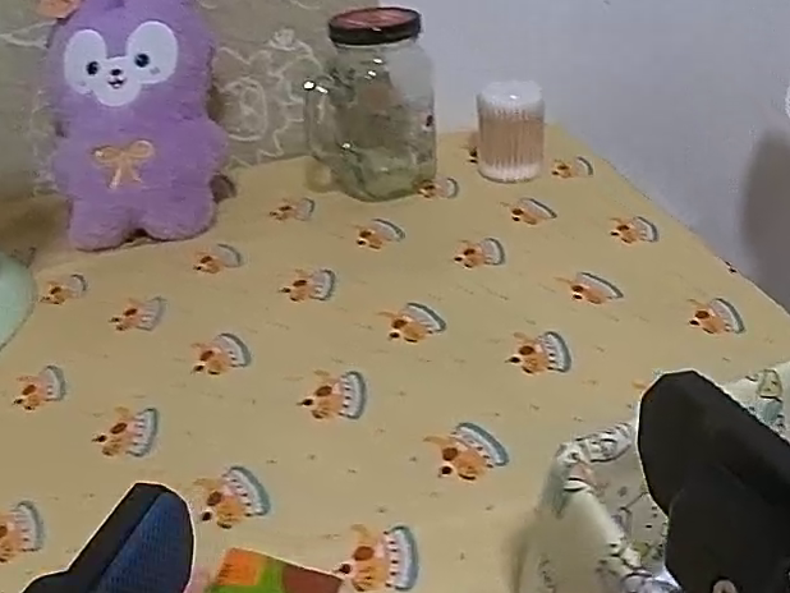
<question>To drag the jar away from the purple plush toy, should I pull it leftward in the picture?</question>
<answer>no</answer>
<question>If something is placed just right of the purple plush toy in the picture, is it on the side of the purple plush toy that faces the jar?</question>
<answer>yes</answer>
